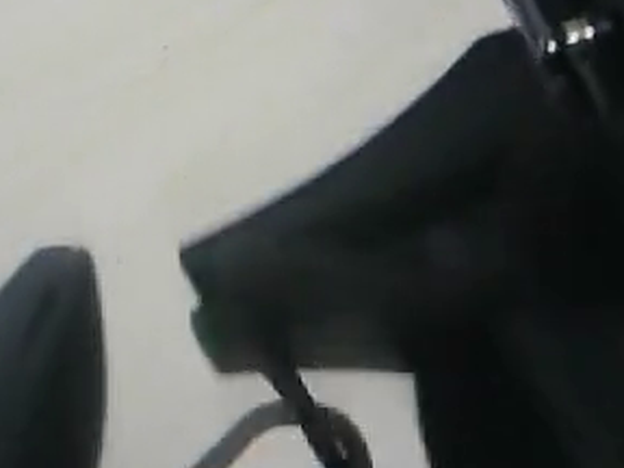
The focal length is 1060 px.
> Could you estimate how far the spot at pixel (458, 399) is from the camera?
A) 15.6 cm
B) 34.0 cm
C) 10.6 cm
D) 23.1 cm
C) 10.6 cm
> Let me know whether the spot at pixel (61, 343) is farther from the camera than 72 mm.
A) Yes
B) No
A) Yes
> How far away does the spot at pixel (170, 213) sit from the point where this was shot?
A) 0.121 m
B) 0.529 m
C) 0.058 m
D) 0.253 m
B) 0.529 m
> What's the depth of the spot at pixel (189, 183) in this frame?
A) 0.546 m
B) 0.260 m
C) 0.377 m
A) 0.546 m
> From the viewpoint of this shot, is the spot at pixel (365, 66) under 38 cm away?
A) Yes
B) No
B) No
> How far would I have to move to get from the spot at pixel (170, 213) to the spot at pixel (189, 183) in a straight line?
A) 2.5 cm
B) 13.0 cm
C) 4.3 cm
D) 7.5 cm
A) 2.5 cm
